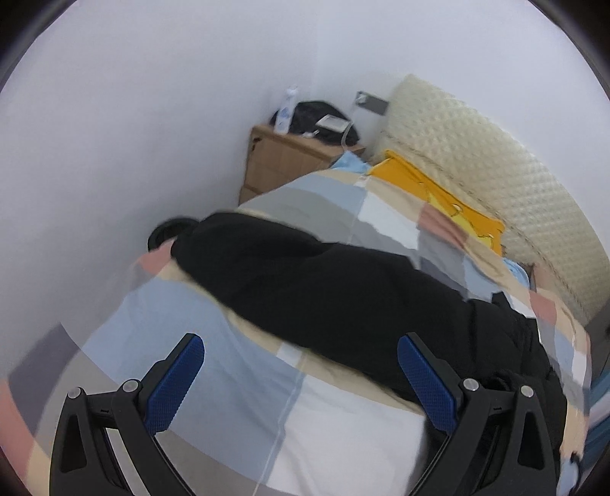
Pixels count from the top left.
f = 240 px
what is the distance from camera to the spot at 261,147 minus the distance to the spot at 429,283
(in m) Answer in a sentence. Behind the spot at 429,283, at a greater camera distance, sits the spot at 261,147, by 0.586 meters.
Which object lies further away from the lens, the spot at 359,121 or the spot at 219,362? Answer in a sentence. Between the spot at 359,121 and the spot at 219,362, the one lying at greater depth is the spot at 359,121.
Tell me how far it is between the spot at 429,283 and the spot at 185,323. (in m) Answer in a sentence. The spot at 185,323 lies at a distance from the spot at 429,283 of about 0.332 meters.
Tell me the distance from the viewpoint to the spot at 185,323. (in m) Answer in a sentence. The camera is separated from the spot at 185,323 by 0.252 meters.
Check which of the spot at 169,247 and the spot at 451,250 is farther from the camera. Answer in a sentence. Ranking the spot at 169,247 and the spot at 451,250 by depth, the farther comes out as the spot at 451,250.
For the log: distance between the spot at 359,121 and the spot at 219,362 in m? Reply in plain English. Straight-line distance, the spot at 359,121 to the spot at 219,362: 1.213 meters.
